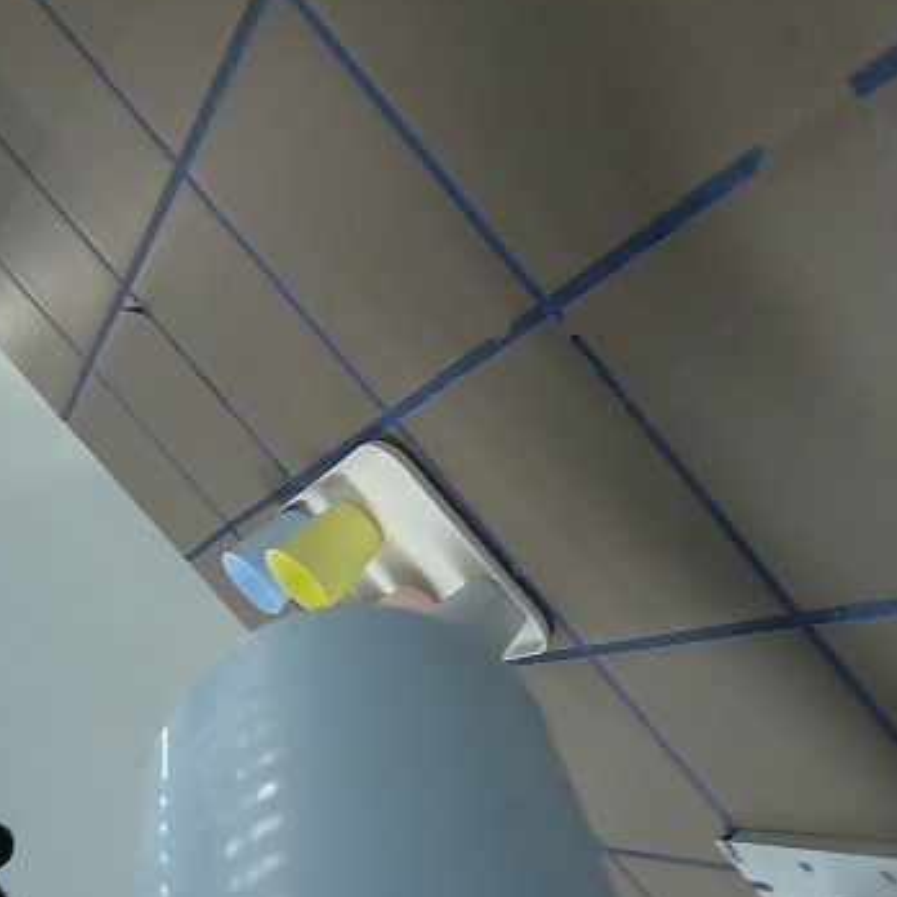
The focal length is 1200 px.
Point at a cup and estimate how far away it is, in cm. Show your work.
Position in the image: (326, 555)
Endpoints: (287, 591), (365, 513)
Size in pixels = √((365 − 287)² + (591 − 513)²) = 110 px
True size ≈ 9.9 cm
Distance = focal length × true size ÷ size in pixels = 1200 × 9.9 ÷ 110 = 108.0 cm
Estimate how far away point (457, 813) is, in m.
0.13
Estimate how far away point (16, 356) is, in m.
1.53
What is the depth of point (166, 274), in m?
1.03
